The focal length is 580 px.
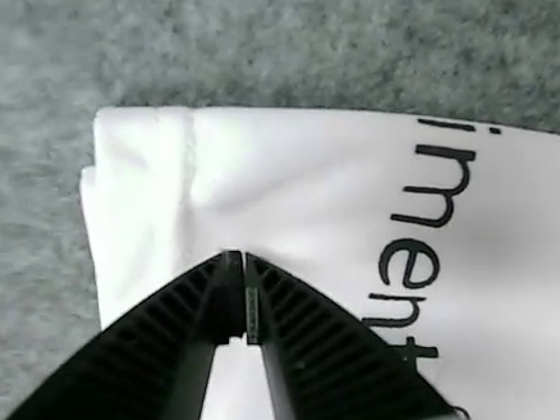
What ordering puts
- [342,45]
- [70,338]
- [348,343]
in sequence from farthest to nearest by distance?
[70,338]
[342,45]
[348,343]

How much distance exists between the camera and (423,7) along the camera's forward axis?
0.402ft

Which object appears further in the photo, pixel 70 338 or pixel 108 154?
pixel 70 338

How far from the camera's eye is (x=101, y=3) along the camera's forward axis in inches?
4.69

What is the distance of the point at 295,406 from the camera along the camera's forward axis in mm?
90

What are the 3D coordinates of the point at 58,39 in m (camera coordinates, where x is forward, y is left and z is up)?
(0.122, 0.048, 0.037)

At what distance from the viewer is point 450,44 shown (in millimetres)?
126

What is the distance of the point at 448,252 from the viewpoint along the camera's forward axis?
5.52 inches

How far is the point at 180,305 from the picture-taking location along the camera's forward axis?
0.111 meters

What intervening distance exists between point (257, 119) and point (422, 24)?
4.1cm

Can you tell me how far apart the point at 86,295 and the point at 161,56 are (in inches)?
2.55

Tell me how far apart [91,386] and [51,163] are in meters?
0.063

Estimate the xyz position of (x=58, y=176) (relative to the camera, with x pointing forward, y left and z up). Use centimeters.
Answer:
(13.6, 5.2, 0.8)

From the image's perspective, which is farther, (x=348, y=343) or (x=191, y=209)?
(x=191, y=209)

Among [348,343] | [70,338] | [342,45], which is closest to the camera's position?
[348,343]

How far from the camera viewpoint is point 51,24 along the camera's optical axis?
4.76 inches

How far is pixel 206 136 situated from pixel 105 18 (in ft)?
0.107

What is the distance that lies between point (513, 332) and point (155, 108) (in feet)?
0.332

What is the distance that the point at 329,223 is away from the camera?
13.5 cm

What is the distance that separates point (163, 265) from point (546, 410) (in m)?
0.101

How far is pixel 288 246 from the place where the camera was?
13.6 centimetres

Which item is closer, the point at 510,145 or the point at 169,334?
the point at 169,334

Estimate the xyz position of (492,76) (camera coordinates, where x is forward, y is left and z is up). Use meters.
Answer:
(0.129, -0.047, 0.030)
